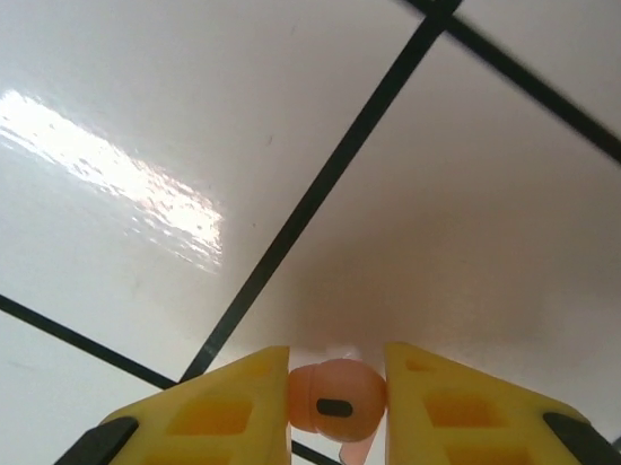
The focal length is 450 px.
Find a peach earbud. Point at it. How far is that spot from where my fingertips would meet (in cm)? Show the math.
Where the fingertips would meet: pixel (335, 370), depth ~ 9.3 cm
Peach earbud: pixel (338, 395), depth ~ 8.2 cm
Ahead = object depth - fingertip depth = 8.2 - 9.3 = -1.1 cm
Right of the fingertips ~ 0.0 cm
Down from the fingertips ~ 0.1 cm
Distance = sqrt(ahead**2 + right**2 + down**2) = sqrt((-1.1)**2 + 0.0**2 + 0.1**2) = 1.1 cm
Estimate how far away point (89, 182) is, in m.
0.09
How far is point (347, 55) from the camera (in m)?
0.08
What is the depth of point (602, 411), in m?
0.11
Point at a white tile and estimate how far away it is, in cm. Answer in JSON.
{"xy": [588, 6], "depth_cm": 7.7}
